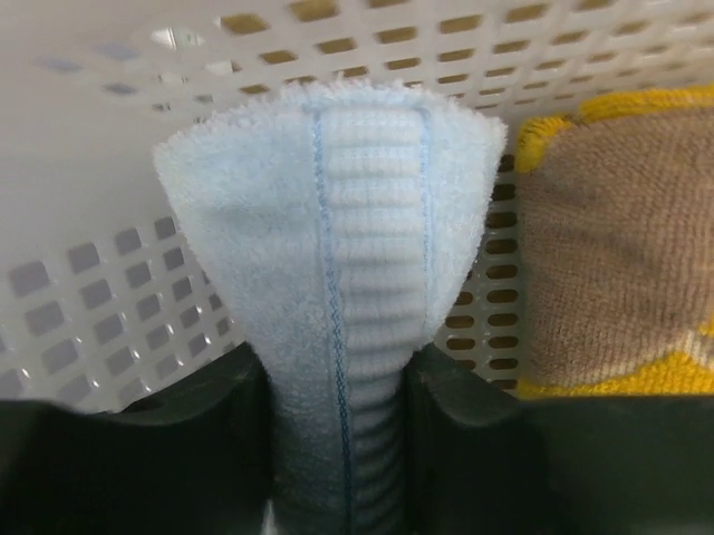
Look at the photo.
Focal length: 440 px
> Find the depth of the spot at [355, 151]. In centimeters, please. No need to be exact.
Close to 8 cm.
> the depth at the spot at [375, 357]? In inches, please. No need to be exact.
The spot at [375, 357] sits about 4 in away.
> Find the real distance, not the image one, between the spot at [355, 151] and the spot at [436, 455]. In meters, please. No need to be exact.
approx 0.05 m
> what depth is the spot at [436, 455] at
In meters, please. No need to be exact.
Maybe 0.06 m.
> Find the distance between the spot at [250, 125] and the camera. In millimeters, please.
81 mm.
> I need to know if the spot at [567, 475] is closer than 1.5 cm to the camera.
No.
